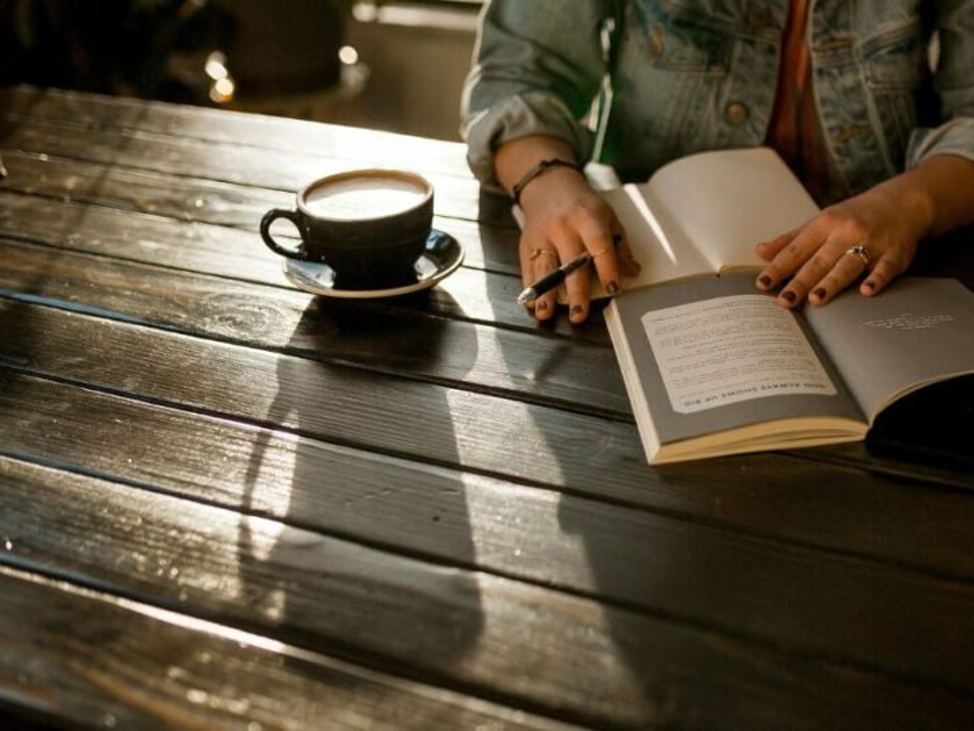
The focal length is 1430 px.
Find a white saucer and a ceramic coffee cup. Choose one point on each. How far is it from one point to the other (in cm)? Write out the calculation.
White saucer: pixel (424, 269), depth ≈ 110.2 cm
Ceramic coffee cup: pixel (360, 226), depth ≈ 102.3 cm
Gap in the image plane ≈ 4.1 cm
Depth gap = 110.2 − 102.3 = 7.9 cm
Total distance = √(gap in the image plane² + depth gap²) = √(4.1² + 7.9²) = 8.9 cm
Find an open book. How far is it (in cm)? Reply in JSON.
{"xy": [765, 345], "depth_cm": 97.5}
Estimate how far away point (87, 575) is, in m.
0.815
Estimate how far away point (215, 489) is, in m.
0.872
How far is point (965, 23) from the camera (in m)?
1.259
